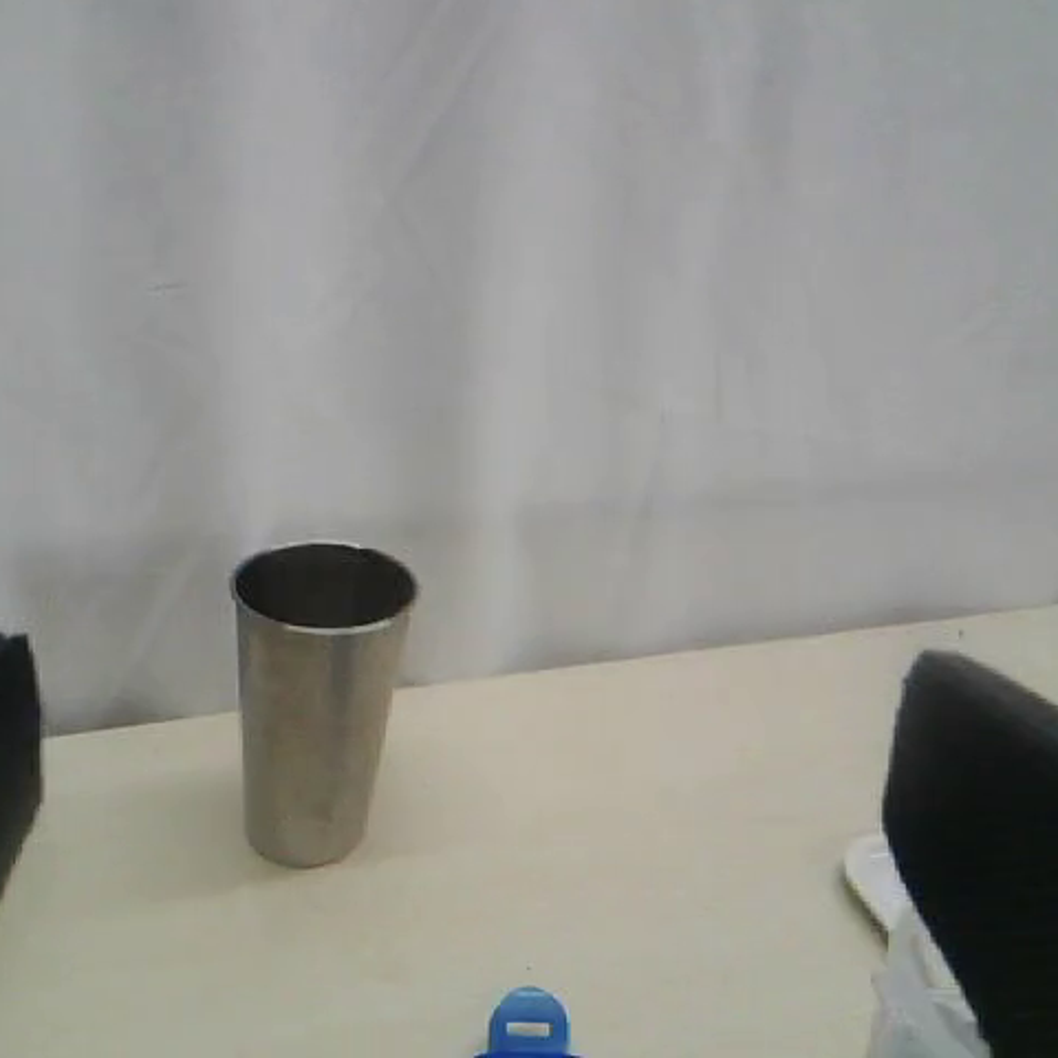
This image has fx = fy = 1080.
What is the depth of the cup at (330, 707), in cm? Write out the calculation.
Actual size ≈ 16.0 cm
Opposite edges: (321, 542), (340, 859)
Apparent size = √((340 - 321)² + (859 - 542)²) = 318 px
Depth = focal length × actual size / apparent size = 1080 × 16.0 / 318 = 54.3 cm
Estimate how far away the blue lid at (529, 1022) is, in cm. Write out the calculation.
Actual size ≈ 3.3 cm
Opposite edges: (490, 1022), (567, 1022)
Apparent size = 567 - 490 = 77 px
Depth = focal length × actual size / apparent size = 1080 × 3.3 / 77 = 46.3 cm
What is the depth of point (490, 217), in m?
0.60
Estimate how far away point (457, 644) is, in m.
0.70
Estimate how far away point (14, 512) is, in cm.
56.4
